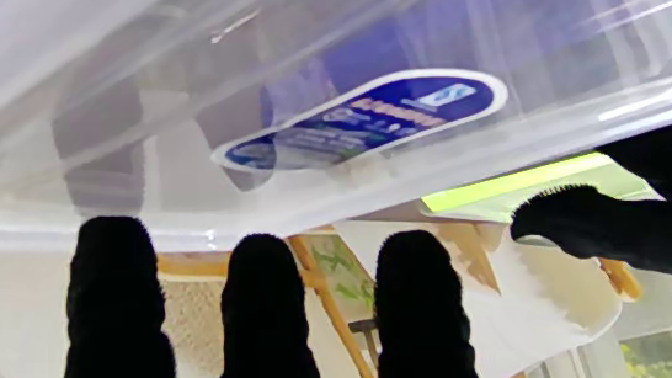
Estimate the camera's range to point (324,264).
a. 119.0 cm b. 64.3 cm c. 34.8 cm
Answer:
b
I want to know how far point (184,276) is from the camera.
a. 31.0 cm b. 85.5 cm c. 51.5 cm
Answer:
c
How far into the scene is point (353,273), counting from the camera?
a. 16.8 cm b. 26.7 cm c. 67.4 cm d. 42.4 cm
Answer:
c
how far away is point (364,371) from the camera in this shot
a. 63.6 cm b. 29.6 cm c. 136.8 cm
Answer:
a
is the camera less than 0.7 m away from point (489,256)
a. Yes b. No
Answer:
b
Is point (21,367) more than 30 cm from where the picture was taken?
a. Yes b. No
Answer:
a
